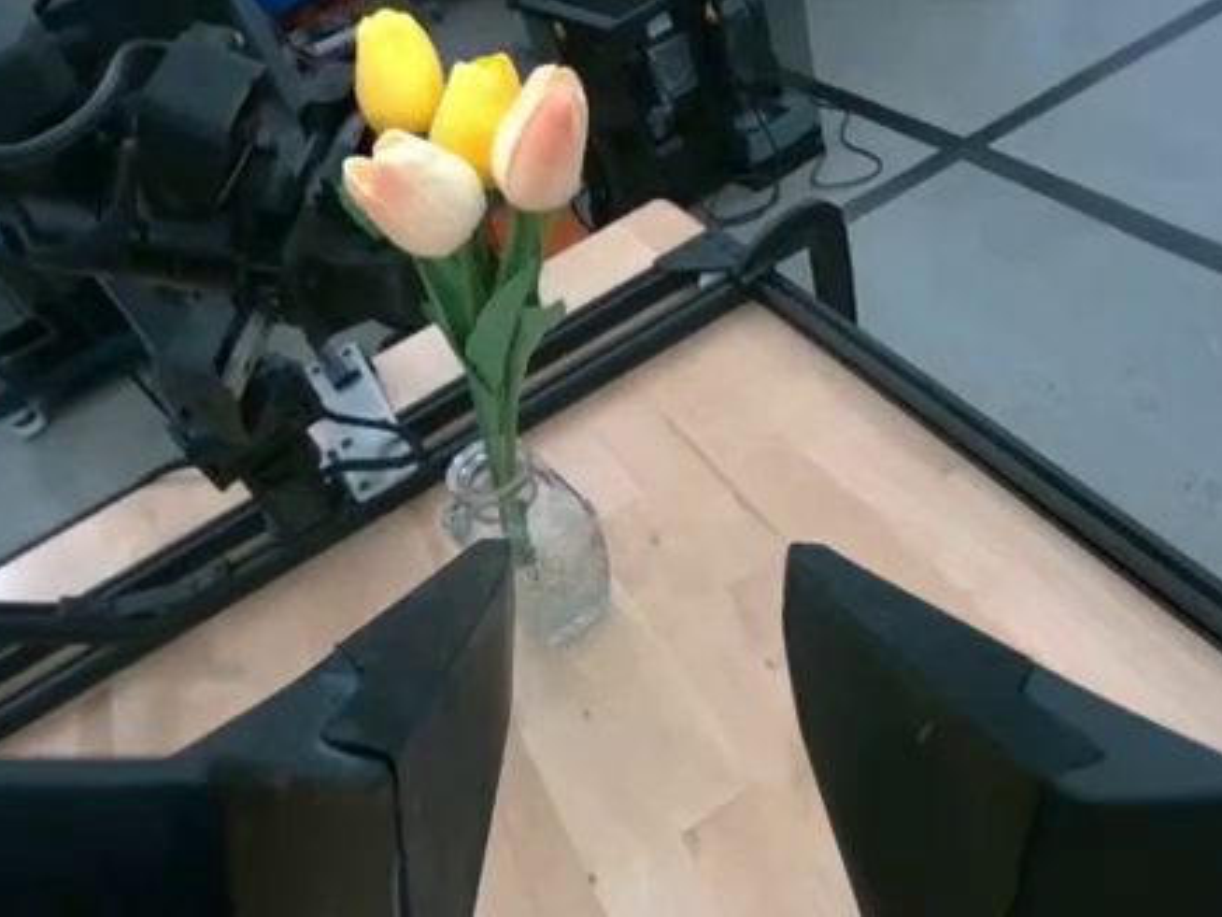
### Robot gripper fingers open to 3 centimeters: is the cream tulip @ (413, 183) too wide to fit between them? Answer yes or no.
yes

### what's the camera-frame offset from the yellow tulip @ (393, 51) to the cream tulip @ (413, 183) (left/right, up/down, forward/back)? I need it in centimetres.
right by 1.3 centimeters, down by 5.6 centimeters, back by 3.5 centimeters

